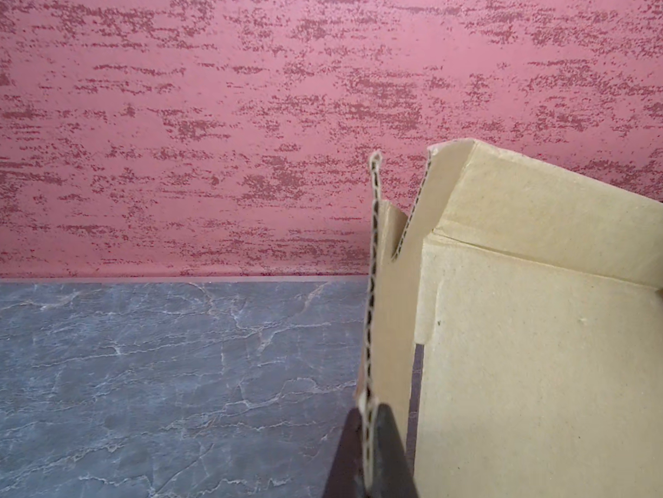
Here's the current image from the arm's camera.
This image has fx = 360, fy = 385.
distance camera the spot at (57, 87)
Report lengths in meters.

0.362 meters.

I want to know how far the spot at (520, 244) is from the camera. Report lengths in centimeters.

18.9 centimeters or so.

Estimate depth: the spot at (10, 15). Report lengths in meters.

Around 0.329 meters.

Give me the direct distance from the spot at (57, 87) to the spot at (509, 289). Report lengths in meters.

0.425 meters

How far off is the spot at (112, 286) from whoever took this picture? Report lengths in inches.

It's roughly 17.9 inches from the lens.

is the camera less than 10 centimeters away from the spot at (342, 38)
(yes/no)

No.

